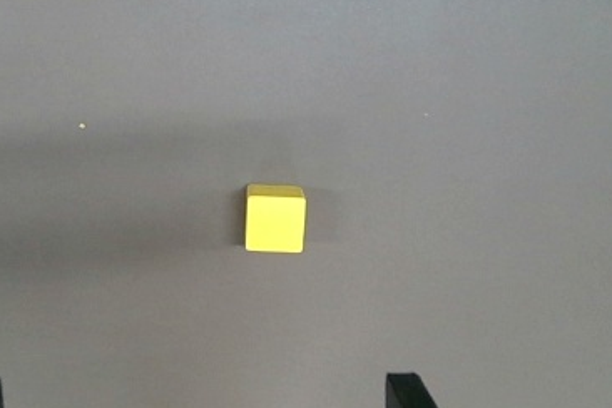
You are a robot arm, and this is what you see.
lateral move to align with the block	Right 4.5 centimeters.
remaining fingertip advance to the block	38.2 centimeters.
